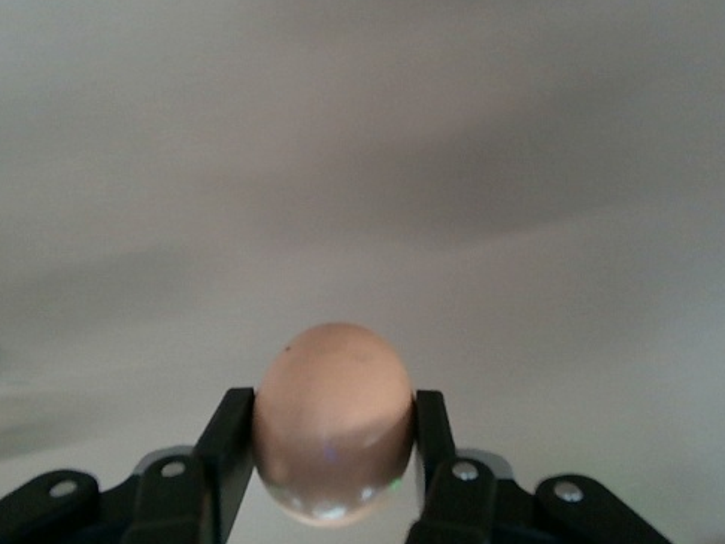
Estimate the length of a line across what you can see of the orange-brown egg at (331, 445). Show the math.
True size ≈ 5.0 cm
Opposite edges: (329, 526), (336, 324)
Apparent size = √((336 − 329)² + (526 − 324)²) = 202 px
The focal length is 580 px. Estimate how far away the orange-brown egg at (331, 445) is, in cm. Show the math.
Distance = focal length × true size / apparent size = 580 × 5.0 / 202 = 14.4 cm
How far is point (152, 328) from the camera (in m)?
0.311
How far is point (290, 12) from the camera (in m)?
0.245
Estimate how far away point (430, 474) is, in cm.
12.0
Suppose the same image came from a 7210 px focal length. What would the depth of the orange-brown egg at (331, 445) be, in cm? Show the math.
Distance = focal length × true size / apparent size = 7210 × 5.0 / 202 = 178.5 cm
